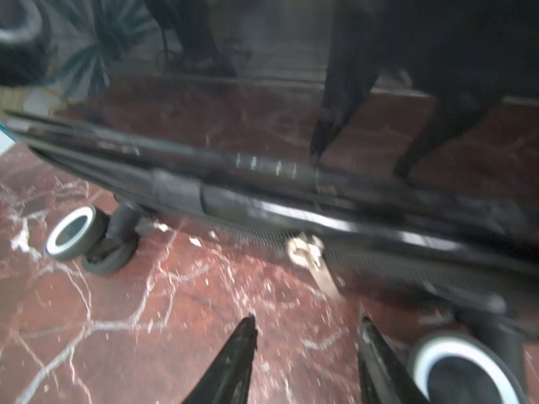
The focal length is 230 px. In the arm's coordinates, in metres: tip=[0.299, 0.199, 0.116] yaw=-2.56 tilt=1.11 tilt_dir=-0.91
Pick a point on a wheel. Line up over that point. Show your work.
Wheel: pixel (80, 229)
Spot straight below the gripper: (323, 353)
Offset right in the picture ~ -0.228 m
Offset up in the picture ~ 0.091 m
Picture right, in the arm's axes = (cos(yaw), sin(yaw)) = (cos(-2.56), sin(-2.56)) = (-0.836, -0.549)
Picture up, in the arm's axes = (-sin(yaw), cos(yaw)) = (0.549, -0.836)
Move = offset right * picture right + offset up * picture up = -0.228 * (-0.836, -0.549) + 0.091 * (0.549, -0.836) = (0.241, 0.049) m
Goal = tip + move = (0.299, 0.199) + (0.241, 0.049) = (0.540, 0.248) m
Distance to move = sqrt(0.241**2 + 0.049**2) = 0.246 m
Lined up before the move (within 0.02 m)? 0.246 >= 0.02, so no
